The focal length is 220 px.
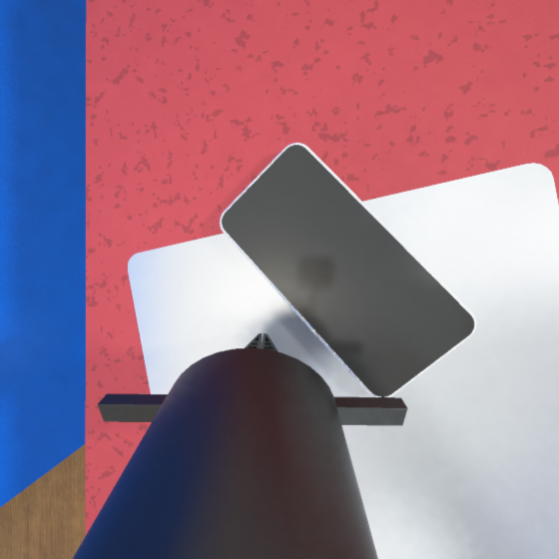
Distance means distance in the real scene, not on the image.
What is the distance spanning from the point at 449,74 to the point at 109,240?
9.72 inches

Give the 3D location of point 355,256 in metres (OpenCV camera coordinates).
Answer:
(0.045, -0.014, 0.129)

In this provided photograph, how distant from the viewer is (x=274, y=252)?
137mm

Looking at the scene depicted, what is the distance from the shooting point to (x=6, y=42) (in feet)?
1.14

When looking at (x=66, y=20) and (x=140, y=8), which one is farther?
(x=66, y=20)

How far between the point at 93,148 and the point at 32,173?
1.240 feet

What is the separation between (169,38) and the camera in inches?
6.02

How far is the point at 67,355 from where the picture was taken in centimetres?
45.1

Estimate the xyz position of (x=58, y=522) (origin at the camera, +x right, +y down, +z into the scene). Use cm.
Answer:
(-100.7, 110.7, 99.6)

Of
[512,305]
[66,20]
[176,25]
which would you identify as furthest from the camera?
[66,20]

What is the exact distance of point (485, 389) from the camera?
0.13m

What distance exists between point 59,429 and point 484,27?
2.570 feet

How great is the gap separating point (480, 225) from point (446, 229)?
0.058 feet

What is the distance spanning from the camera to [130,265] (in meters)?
0.16

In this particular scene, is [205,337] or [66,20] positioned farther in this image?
[66,20]

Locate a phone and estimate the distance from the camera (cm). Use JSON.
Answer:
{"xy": [345, 273], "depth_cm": 13.0}

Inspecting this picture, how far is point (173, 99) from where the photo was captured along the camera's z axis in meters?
0.15

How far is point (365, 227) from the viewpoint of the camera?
0.13m
